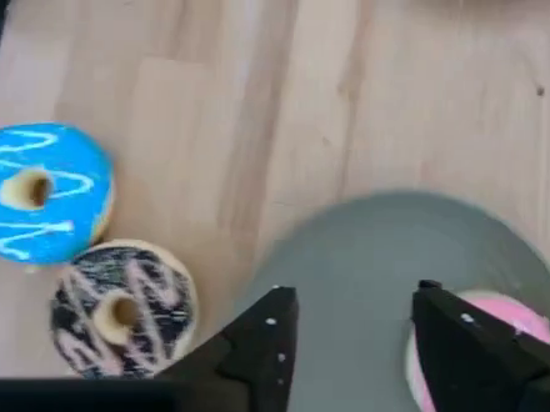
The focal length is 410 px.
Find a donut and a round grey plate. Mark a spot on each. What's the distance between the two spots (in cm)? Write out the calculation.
Donut: at (36, 176), depth ≈ 23.3 cm
Round grey plate: at (393, 239), depth ≈ 24.9 cm
Difference across the image ≈ 21.3 cm
Depth difference = 24.9 - 23.3 = 1.6 cm
Straight-line distance = √(difference across the image² + depth difference²) = √(21.3² + 1.6²) = 21.4 cm
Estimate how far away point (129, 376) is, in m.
0.220
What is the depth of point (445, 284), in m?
0.250
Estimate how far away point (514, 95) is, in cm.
25.8
